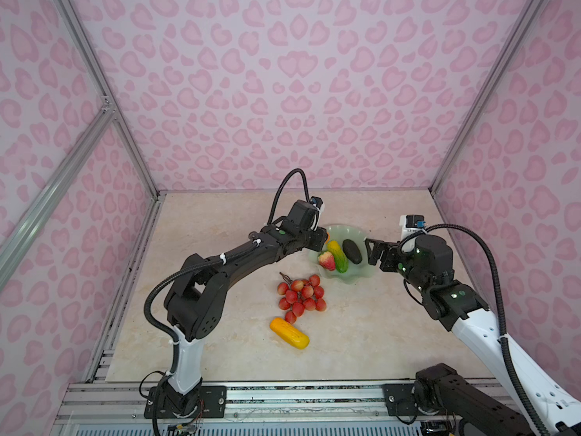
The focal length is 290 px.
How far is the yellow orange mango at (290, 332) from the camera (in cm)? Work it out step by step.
Actual size: about 12.4 cm
Endpoints: (271, 320), (308, 345)
Size in the image = sqrt((308 - 271)^2 + (345 - 320)^2) = 45 px
Depth = focal length * actual size / size in the image = 290 * 12.4 / 45 = 79.9 cm
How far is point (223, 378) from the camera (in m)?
0.798
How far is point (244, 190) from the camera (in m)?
1.259
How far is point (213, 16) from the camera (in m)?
0.800
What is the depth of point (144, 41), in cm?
83.4
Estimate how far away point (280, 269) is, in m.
0.998
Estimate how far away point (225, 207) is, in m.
1.189
